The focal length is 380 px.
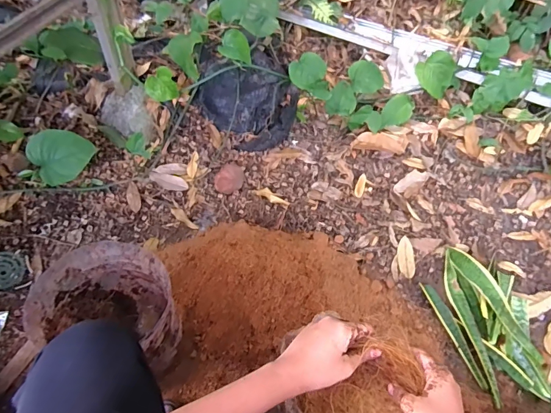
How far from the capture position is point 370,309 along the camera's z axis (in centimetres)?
91.4

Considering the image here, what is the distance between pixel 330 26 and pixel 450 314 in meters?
1.083

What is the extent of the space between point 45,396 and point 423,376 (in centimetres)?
40.2

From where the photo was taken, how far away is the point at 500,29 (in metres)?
1.489

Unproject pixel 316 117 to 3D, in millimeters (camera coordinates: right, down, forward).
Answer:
(133, -294, 1267)

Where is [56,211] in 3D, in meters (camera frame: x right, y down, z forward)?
(-0.583, 0.014, 1.004)

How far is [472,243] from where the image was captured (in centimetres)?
107.5

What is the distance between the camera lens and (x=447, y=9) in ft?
5.048

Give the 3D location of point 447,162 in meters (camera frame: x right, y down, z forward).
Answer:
(0.530, -0.135, 1.198)

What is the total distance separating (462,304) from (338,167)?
1.673 ft

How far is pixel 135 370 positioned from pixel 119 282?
1.539ft

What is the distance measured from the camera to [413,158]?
120.4 centimetres

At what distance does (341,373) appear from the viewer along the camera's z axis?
1.418 ft

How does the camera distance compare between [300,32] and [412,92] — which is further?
[300,32]

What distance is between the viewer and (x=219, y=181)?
1144 millimetres

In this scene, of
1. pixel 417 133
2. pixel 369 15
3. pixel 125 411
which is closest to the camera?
pixel 125 411

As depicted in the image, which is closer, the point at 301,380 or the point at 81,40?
the point at 301,380

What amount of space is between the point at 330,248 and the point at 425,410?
63.3cm

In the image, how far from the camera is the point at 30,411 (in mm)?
382

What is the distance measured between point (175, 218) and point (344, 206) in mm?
489

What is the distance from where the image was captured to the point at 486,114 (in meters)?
1.265

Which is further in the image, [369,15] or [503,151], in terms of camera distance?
[369,15]

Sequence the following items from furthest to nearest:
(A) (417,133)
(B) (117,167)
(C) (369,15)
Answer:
(C) (369,15)
(A) (417,133)
(B) (117,167)
